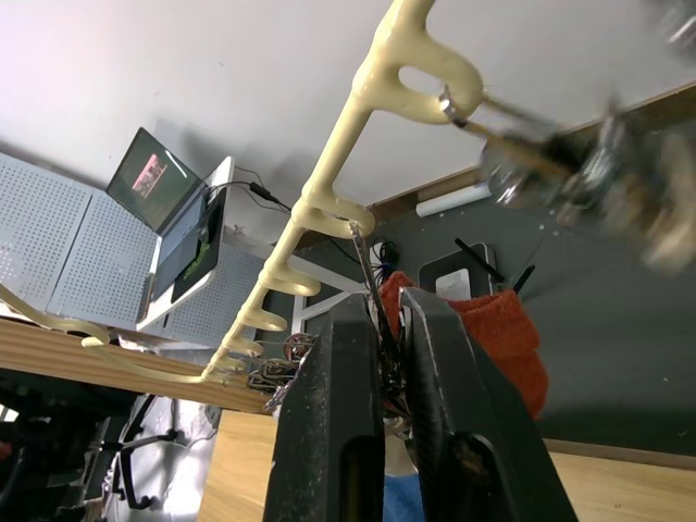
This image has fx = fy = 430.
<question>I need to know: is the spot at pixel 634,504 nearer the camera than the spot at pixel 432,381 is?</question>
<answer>No.</answer>
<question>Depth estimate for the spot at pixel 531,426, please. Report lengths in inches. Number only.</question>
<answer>2.5</answer>
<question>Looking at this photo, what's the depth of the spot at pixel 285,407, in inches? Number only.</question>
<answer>2.7</answer>
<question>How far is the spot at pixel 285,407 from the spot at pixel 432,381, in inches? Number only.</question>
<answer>0.9</answer>
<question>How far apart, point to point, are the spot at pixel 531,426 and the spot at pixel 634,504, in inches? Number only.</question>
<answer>9.7</answer>
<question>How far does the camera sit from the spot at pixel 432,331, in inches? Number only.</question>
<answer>3.0</answer>
